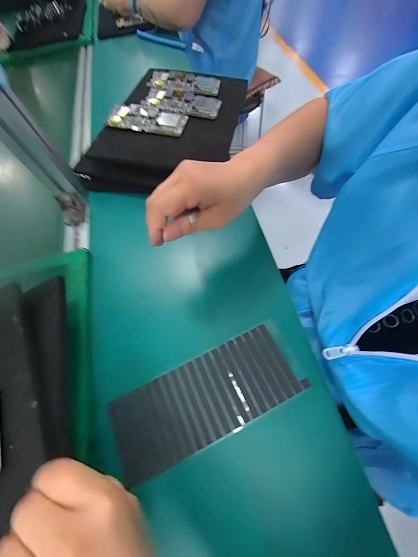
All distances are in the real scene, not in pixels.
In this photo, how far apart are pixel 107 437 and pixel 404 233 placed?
1.240ft

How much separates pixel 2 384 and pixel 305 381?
1.078 ft

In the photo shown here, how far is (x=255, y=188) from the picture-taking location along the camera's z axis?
229 mm

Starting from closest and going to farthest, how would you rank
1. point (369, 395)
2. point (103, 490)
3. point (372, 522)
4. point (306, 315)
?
point (103, 490), point (369, 395), point (372, 522), point (306, 315)

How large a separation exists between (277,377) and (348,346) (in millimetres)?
105

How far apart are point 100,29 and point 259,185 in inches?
38.30

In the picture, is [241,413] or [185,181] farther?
[241,413]

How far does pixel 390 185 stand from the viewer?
0.191 meters

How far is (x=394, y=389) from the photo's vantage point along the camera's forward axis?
0.536 ft

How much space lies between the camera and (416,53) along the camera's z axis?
0.192 meters

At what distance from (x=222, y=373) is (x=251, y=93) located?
3.728 ft

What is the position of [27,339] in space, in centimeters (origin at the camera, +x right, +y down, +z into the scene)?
(-19.8, 6.6, 22.6)

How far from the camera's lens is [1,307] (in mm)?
238

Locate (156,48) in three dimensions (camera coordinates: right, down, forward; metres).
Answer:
(-0.163, -0.716, 0.643)

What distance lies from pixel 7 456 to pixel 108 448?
0.090m

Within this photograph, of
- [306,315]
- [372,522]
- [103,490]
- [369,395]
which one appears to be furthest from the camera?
[306,315]

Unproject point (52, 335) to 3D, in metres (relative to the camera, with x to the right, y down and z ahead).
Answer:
(-0.187, 0.069, 0.247)

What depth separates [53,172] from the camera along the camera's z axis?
0.327m

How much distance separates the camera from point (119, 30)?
2.166 feet

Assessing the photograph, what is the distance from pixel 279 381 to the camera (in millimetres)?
260

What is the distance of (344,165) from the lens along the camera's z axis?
0.252 meters

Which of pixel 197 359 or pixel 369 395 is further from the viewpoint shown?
pixel 197 359

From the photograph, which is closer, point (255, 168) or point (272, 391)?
point (255, 168)
